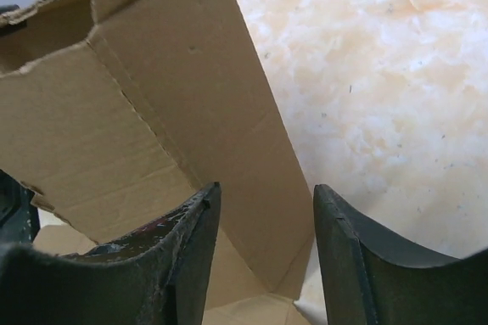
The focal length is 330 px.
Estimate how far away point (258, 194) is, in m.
0.185
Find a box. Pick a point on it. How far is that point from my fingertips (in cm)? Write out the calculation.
Where the fingertips would meet: pixel (263, 195), depth ≈ 14.9 cm
Box: pixel (137, 100), depth ≈ 11.9 cm
Forward = object depth − fingertip depth = 11.9 − 14.9 = -3.0 cm
Right of the fingertips ≈ -4.5 cm
Down from the fingertips ≈ -3.8 cm
Straight-line distance = √(forward² + right² + down²) = √((-3.0)² + (-4.5)² + (-3.8)²) = 6.6 cm
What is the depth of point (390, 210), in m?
0.221
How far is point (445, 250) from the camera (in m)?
0.197
